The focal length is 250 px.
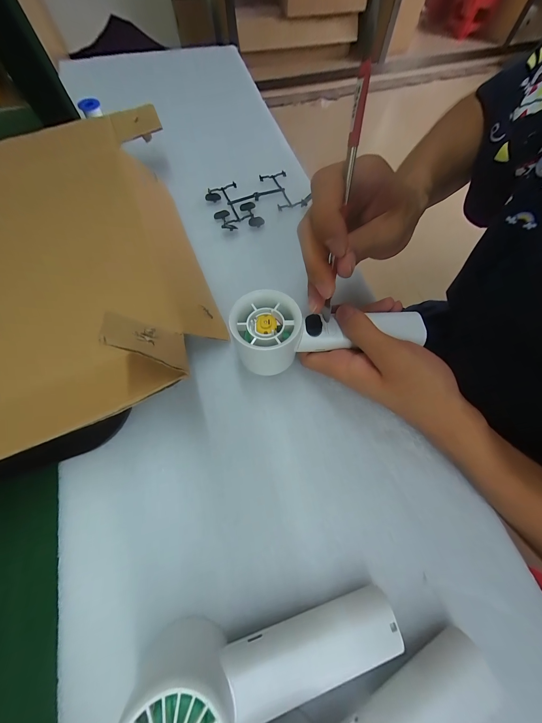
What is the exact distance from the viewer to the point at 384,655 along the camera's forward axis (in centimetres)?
15.0

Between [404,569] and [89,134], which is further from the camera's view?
[89,134]

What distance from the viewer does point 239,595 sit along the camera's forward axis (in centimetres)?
17.0

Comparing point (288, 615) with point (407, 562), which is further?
point (407, 562)

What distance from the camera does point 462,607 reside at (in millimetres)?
176

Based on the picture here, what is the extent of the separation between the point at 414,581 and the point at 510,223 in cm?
32.9

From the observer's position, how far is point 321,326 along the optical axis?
203 mm

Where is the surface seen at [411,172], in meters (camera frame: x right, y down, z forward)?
(0.120, -0.162, 0.215)

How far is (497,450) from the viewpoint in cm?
17.2

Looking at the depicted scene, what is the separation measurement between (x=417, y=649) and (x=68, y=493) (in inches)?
10.42

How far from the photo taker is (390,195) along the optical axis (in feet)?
0.530

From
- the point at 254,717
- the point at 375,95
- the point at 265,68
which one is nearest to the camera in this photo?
the point at 254,717

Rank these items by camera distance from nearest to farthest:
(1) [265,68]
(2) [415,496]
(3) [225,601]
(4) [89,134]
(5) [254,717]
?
(5) [254,717] → (3) [225,601] → (2) [415,496] → (4) [89,134] → (1) [265,68]

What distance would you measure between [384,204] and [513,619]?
0.974 ft

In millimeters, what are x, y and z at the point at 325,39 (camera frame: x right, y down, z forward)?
(355, -2089, 1628)

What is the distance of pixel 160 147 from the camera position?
1.097 ft

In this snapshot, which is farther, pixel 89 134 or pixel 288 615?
pixel 89 134

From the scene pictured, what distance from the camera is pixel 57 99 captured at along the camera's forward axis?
334 millimetres

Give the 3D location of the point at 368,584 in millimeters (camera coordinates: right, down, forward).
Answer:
(68, 154, 174)

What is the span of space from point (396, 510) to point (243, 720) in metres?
0.150

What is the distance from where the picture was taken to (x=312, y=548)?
18.6cm

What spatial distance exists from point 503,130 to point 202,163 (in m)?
0.351

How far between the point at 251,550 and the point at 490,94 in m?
0.480
